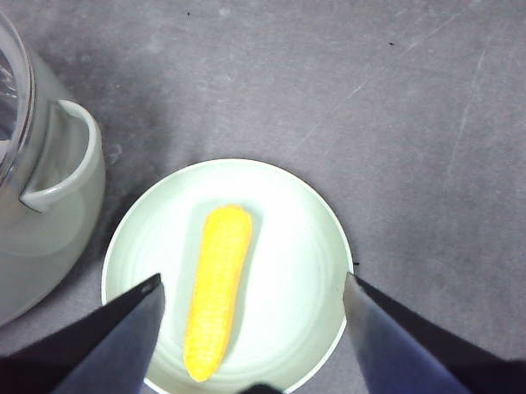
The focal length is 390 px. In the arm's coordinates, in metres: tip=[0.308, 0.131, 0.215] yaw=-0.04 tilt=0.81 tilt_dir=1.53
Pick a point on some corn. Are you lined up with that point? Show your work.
Corn: at (227, 230)
Going straight down, the gripper lands at: (252, 345)
Error right in the picture ≈ -0.021 m
Error up in the picture ≈ 0.083 m
Picture right, in the arm's axes = (cos(yaw), sin(yaw)) = (cos(-0.04), sin(-0.04)) = (0.999, -0.040)
Picture up, in the arm's axes = (-sin(yaw), cos(yaw)) = (0.040, 0.999)
Move = error right × picture right + error up × picture up = -0.021 × (0.999, -0.040) + 0.083 × (0.040, 0.999) = (-0.018, 0.084) m
Goal = tip + move = (0.308, 0.131) + (-0.018, 0.084) = (0.290, 0.215) m
Length of the move = √((-0.018)² + 0.084²) = 0.086 m
Lined up (within 0.02 m)? 0.086 ≥ 0.02, so no
